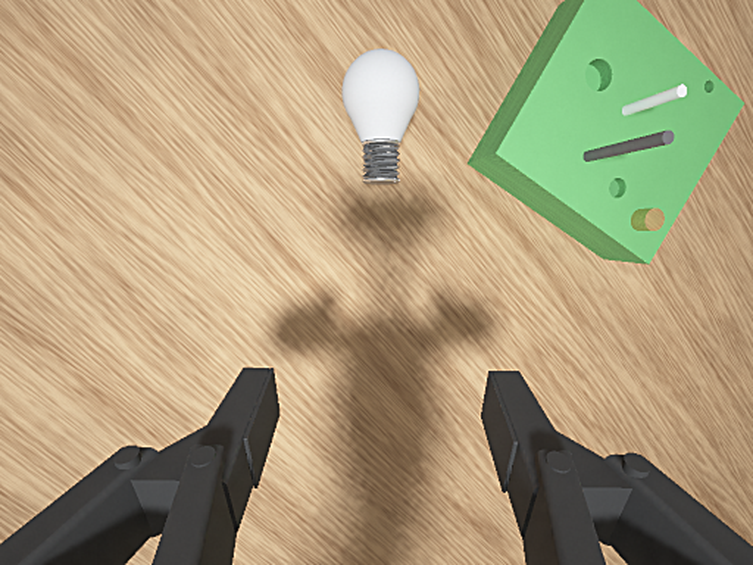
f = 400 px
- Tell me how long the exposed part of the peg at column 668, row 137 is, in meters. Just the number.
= 0.061
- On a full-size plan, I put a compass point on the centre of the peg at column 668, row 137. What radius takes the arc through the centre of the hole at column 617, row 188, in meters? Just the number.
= 0.033
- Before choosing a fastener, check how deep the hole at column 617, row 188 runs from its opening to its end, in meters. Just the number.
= 0.006
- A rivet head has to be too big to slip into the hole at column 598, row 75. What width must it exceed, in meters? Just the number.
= 0.021
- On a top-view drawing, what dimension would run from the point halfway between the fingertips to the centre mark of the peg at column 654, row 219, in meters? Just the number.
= 0.228
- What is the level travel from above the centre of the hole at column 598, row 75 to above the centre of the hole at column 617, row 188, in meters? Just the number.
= 0.076
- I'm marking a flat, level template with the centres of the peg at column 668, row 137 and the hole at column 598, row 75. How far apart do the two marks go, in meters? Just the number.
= 0.053
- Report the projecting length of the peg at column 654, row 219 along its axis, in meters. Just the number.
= 0.012
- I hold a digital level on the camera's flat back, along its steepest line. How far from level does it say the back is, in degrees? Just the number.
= 14
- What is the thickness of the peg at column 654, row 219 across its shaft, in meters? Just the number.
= 0.016
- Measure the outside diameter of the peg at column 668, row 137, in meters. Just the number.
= 0.008
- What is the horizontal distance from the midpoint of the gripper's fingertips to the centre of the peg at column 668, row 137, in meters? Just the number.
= 0.199
